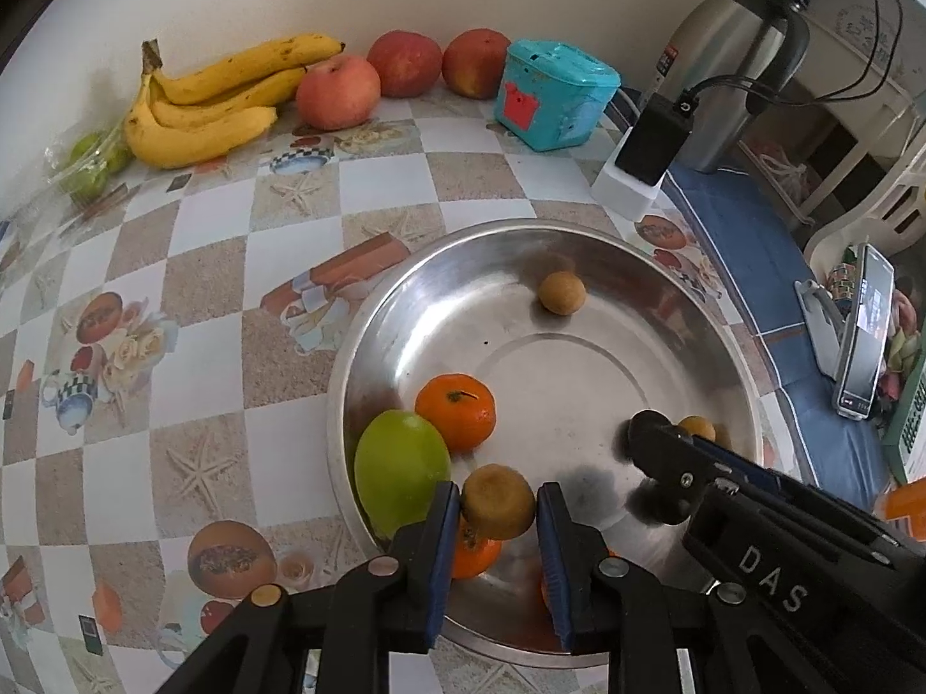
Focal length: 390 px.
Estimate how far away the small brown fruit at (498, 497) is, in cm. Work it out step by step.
True size ≈ 2.3 cm
Edge pixels: (498, 464), (498, 540)
Size in the image = 540 - 464 = 76 px
Depth = focal length * true size / size in the image = 390 * 2.3 / 76 = 11.8 cm
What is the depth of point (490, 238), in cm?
20.4
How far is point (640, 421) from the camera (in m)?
0.20
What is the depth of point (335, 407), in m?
0.15
